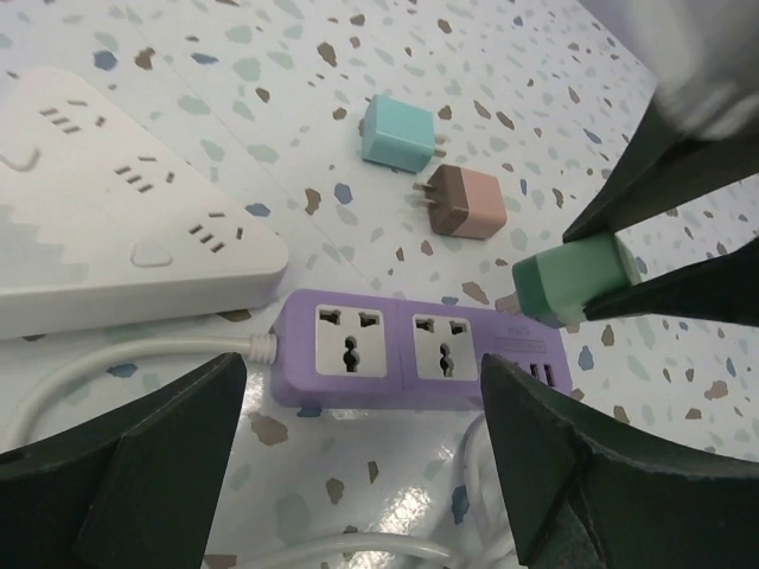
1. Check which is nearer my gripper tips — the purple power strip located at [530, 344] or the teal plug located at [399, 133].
the purple power strip
